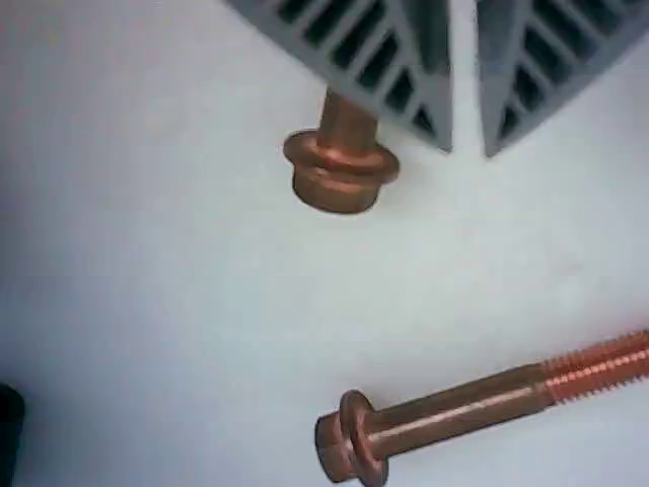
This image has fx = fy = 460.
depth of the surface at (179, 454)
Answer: about 5.8 inches
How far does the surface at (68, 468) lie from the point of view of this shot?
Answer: about 5.4 inches
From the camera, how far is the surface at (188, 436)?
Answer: about 5.9 inches
